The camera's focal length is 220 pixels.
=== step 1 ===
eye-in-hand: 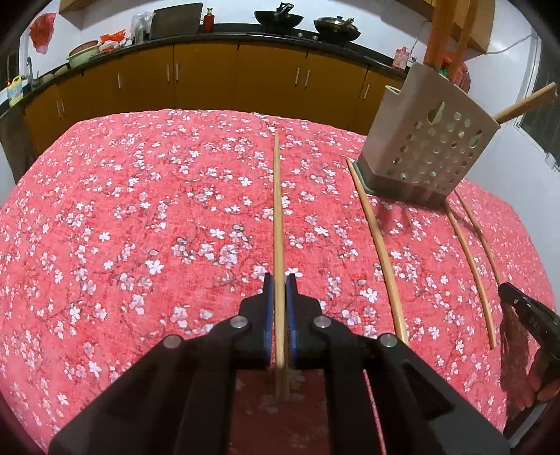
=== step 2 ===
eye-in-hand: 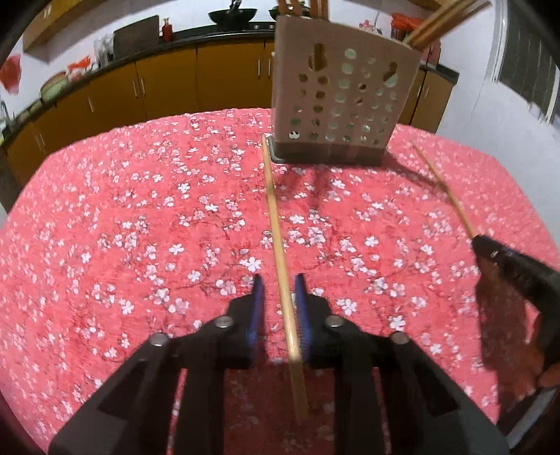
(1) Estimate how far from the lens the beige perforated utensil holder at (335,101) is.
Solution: 0.159 meters
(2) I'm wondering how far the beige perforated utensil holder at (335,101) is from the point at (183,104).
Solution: 1.272 meters
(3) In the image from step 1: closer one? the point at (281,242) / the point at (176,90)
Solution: The point at (281,242)
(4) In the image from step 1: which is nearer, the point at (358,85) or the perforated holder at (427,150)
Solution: The perforated holder at (427,150)
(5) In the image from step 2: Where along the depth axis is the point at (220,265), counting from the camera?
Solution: 0.136 meters
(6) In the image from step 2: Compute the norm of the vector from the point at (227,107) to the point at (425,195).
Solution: 1.272 meters
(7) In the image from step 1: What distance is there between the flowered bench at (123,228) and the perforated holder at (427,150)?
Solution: 0.274 meters
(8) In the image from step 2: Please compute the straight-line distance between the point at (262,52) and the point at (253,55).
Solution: 0.054 meters
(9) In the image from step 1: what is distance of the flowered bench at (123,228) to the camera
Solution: 0.133 meters
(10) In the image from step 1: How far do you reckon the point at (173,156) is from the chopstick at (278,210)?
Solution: 0.126 meters
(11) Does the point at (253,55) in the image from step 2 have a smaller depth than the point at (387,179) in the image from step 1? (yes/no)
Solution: No
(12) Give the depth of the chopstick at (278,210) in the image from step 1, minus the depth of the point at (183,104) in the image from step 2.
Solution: -0.891 meters
